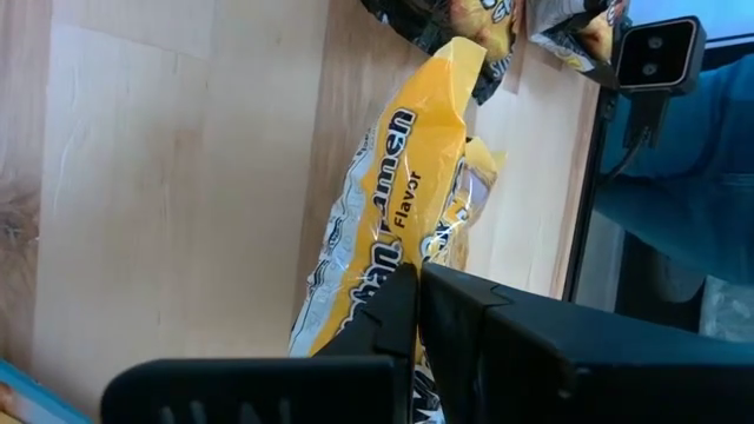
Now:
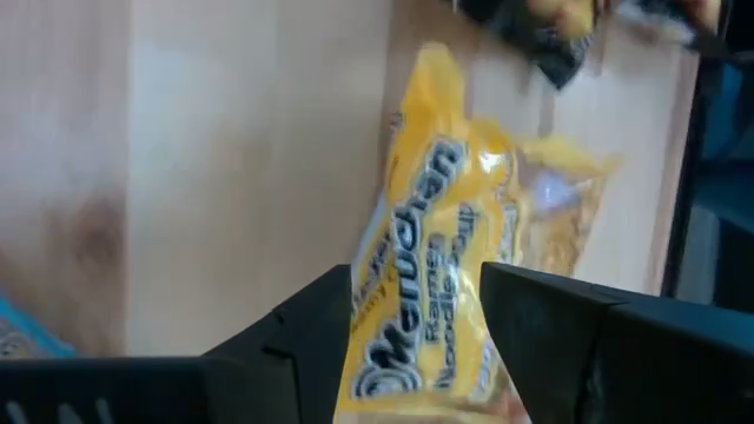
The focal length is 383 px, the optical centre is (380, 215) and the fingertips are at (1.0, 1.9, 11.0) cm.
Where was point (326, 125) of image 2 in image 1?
[259, 123]
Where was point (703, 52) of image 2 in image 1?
[601, 81]
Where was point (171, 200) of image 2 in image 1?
[92, 191]
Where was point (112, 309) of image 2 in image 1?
[22, 295]
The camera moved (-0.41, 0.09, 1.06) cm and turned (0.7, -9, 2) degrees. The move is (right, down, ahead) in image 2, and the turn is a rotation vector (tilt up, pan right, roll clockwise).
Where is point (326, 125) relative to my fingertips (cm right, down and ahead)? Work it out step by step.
Same point in image 1: (259, 123)
Lens distortion: small
Corrected for the turn = (259, 123) rotated by (-0.7, 9, -2) degrees = (320, 134)
Parallax in y = 134 - 125 = 9 px, too small to triangulate
Depth by eye ≈ 14.7 cm
Right of the camera = (x - centre x) × depth / focal length = (326 - 380) × 14.7 / 383 = -2.1 cm
Down from the camera = (y - centre y) × depth / focal length = (125 - 215) × 14.7 / 383 = -3.5 cm
From the fingertips = (right, down, depth) - fingertips = (-2.1, -3.5, 14.7) - (1.0, 1.9, 11.0) = (-3.1, -5.4, 3.7) cm
Is that point where the fingertips would close? no
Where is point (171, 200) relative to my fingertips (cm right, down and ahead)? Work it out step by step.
Same point in image 1: (92, 191)
Lens distortion: small
Corrected for the turn = (92, 191) rotated by (-0.7, 9, -2) degrees = (176, 206)
Parallax in y = 206 - 200 = 6 px, too small to triangulate
Depth by eye ≈ 12.6 cm
Right of the camera = (x - centre x) × depth / focal length = (171 - 380) × 12.6 / 383 = -6.9 cm
Down from the camera = (y - centre y) × depth / focal length = (200 - 215) × 12.6 / 383 = -0.5 cm
From the fingertips = (right, down, depth) - fingertips = (-6.9, -0.5, 12.6) - (1.0, 1.9, 11.0) = (-7.9, -2.4, 1.6) cm
Is that point where the fingertips would close? no
